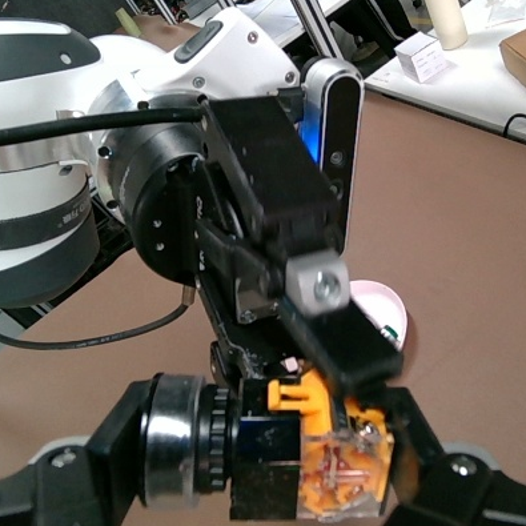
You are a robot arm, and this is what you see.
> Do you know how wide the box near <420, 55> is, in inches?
~3.7 inches.
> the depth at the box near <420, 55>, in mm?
~1128 millimeters.
